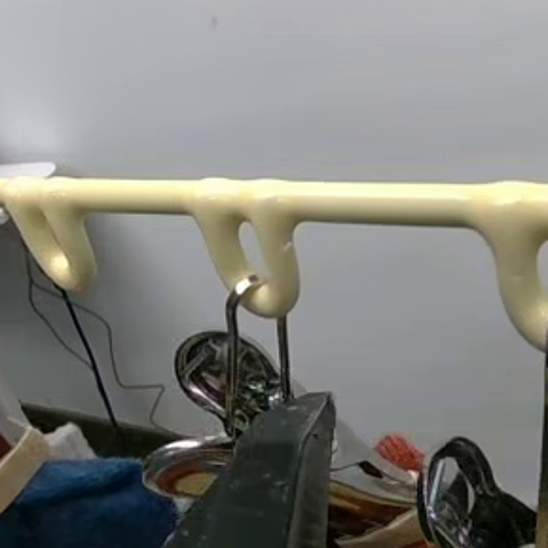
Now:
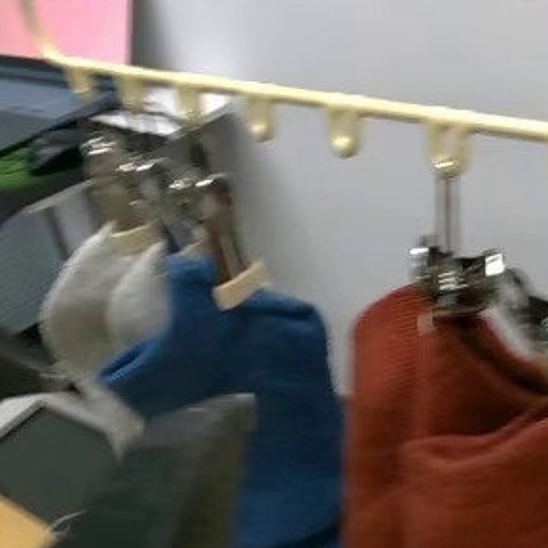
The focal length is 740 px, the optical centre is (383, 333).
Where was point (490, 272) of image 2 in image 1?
moved
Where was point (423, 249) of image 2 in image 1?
moved
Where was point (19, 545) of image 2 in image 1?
out of view
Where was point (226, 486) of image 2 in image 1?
on the gripper
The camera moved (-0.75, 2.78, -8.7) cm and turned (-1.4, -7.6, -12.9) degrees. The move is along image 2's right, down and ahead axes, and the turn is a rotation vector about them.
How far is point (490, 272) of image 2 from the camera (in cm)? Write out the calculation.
Same point in image 1: it moved, so can't triangulate
Depth ≈ 19.4 cm
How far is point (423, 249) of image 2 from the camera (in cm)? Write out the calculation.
Same point in image 1: it moved, so can't triangulate
Depth ≈ 20.0 cm
